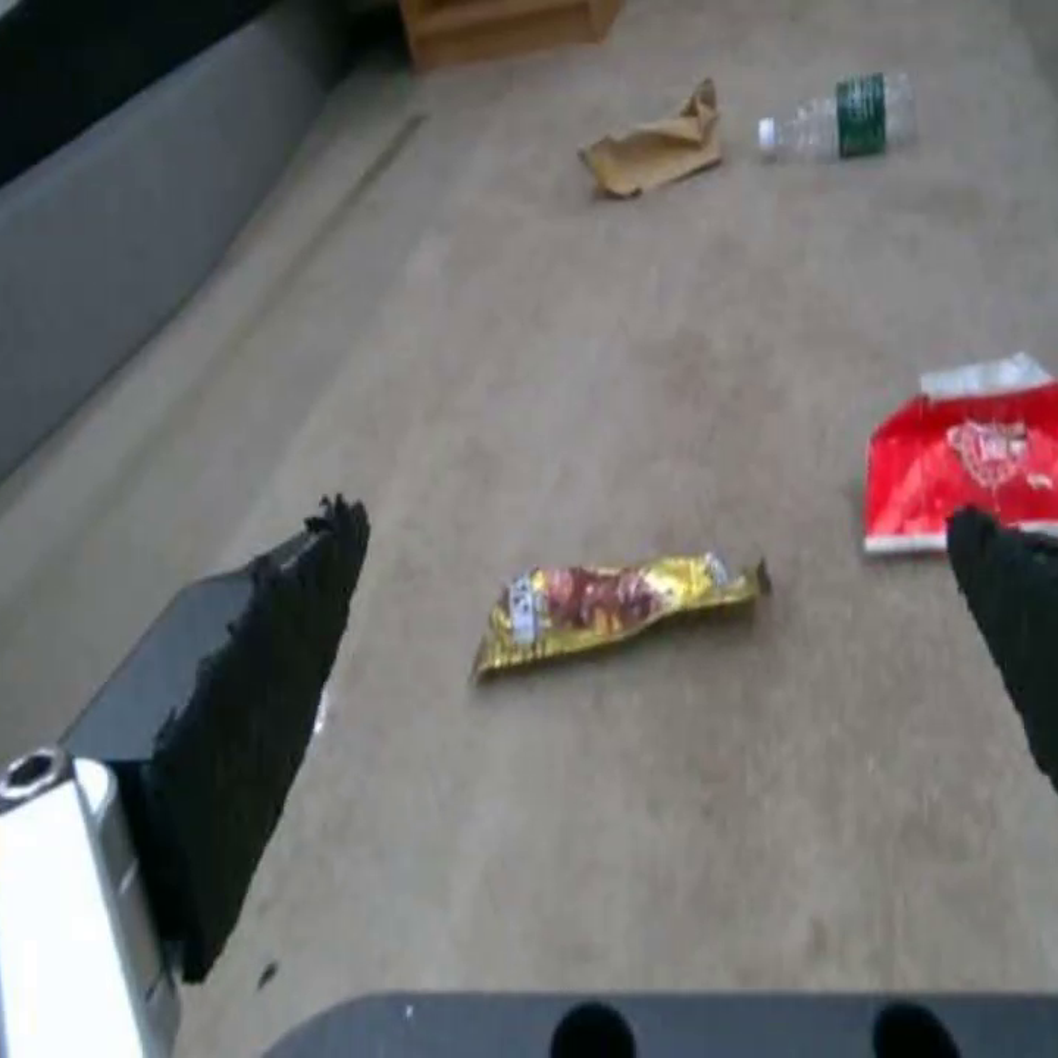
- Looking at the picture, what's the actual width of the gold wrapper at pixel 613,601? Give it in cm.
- The gold wrapper at pixel 613,601: about 5.0cm.
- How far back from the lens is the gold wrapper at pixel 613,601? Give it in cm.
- Somewhere near 49.2cm.
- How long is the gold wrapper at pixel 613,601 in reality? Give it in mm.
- Maybe 197mm.
